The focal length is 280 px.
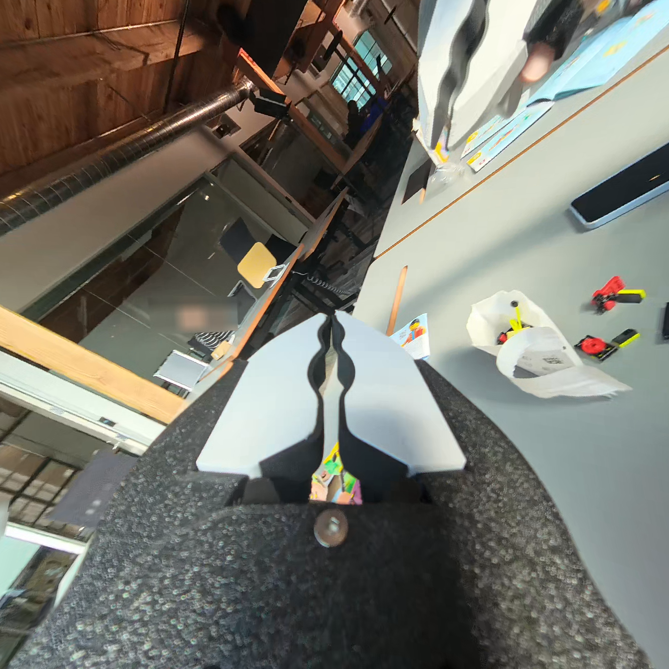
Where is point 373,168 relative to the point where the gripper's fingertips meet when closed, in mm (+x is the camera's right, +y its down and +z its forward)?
(646, -2731, 4478)

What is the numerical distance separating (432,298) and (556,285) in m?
0.20

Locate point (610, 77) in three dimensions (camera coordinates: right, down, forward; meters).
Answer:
(0.501, -0.467, 0.509)

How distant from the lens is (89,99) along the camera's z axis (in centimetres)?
321.2

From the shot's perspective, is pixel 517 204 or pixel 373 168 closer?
pixel 517 204

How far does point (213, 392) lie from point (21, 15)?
4119 millimetres

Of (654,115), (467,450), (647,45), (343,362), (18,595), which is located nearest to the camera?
(467,450)

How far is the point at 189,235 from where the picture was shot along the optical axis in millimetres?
4300

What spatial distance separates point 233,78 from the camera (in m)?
4.51

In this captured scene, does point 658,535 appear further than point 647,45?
No

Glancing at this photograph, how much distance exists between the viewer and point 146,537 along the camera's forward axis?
5.2 centimetres

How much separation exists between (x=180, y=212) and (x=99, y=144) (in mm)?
1155

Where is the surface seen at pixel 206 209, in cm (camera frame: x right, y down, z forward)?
(-211.7, -205.9, 464.0)

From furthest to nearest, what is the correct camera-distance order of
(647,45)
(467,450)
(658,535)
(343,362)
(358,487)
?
1. (647,45)
2. (358,487)
3. (658,535)
4. (343,362)
5. (467,450)

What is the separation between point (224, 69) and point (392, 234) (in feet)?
17.86

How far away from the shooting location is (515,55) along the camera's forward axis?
15.7 centimetres

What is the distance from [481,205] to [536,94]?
1.260 feet

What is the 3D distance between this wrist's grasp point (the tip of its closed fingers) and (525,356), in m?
0.20

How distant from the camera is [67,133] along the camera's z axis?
3.30m

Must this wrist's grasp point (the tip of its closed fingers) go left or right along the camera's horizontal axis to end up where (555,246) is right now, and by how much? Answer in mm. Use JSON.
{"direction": "right", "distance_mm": 298}

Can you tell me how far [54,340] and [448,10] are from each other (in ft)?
8.39

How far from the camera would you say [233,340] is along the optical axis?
2.03 meters

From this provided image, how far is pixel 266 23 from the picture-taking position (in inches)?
151.91

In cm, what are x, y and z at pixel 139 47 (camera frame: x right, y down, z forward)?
(-214.4, -316.5, 309.2)

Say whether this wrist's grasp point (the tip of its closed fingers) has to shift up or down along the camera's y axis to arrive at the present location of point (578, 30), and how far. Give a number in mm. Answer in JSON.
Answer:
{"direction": "up", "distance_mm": 782}

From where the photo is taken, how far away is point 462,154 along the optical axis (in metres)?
0.85

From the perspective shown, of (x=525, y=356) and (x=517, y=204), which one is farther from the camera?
(x=517, y=204)
